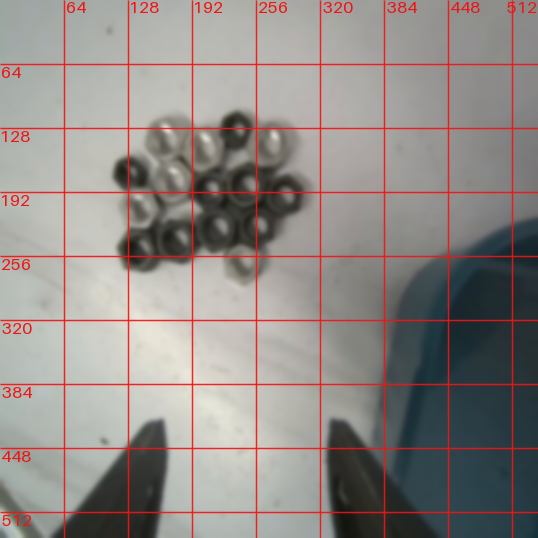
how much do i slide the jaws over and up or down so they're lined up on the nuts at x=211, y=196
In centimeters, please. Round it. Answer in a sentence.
You point straight at the nuts at x=211, y=196 after moving 3 centimetres to the left and 4 centimetres up.
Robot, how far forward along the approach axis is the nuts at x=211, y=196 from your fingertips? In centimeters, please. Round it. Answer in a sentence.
The forward distance from the fingertips along the approach axis to the nuts at x=211, y=196 is 12 centimetres.
